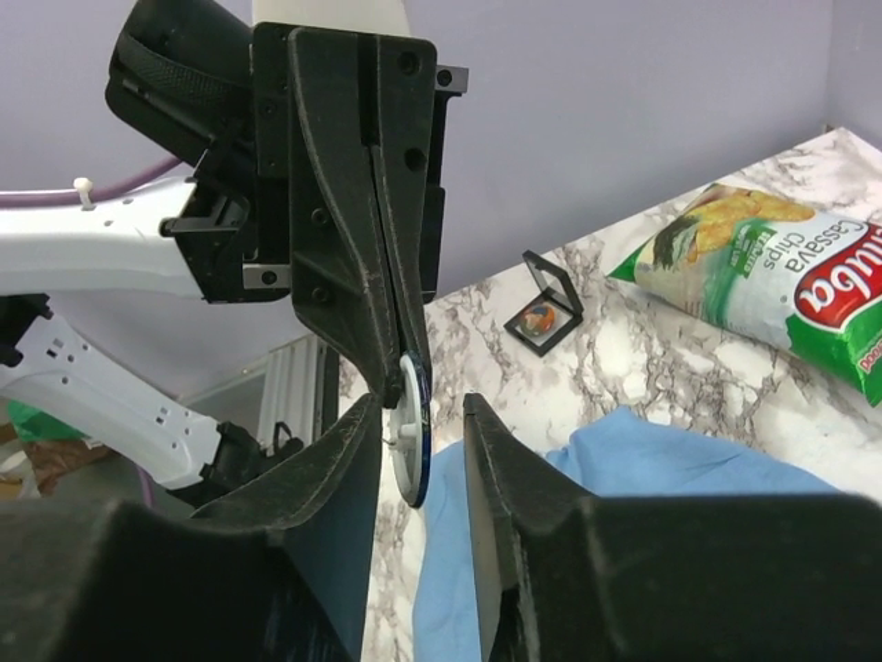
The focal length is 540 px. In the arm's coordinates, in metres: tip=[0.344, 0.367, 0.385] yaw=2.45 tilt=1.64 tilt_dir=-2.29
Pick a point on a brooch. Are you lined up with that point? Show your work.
Brooch: at (411, 444)
Where the gripper would land if lowered vertically: (422, 405)
Offset right in the picture ≈ -0.002 m
Offset up in the picture ≈ -0.011 m
Picture right, in the arm's axes = (cos(yaw), sin(yaw)) = (cos(2.45), sin(2.45)) = (-0.770, 0.638)
Picture up, in the arm's axes = (-sin(yaw), cos(yaw)) = (-0.638, -0.770)
Move = offset right × picture right + offset up × picture up = -0.002 × (-0.770, 0.638) + (-0.011) × (-0.638, -0.770) = (0.009, 0.007) m
Goal = tip + move = (0.344, 0.367) + (0.009, 0.007) = (0.353, 0.374) m
Length of the move = √(0.009² + 0.007²) = 0.011 m
Lined up (within 0.02 m)? 0.011 < 0.02, so yes
